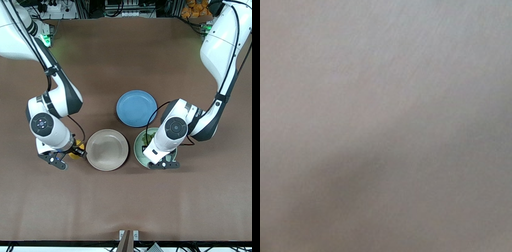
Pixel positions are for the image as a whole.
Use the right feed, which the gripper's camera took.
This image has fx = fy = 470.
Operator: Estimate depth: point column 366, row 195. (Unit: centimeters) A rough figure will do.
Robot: 22
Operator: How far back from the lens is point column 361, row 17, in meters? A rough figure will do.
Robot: 0.22
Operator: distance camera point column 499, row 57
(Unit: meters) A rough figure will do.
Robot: 0.23
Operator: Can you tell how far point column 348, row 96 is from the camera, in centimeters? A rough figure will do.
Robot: 22
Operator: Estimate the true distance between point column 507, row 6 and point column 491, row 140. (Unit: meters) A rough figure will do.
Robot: 0.06
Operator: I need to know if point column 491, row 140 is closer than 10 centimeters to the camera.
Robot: nope
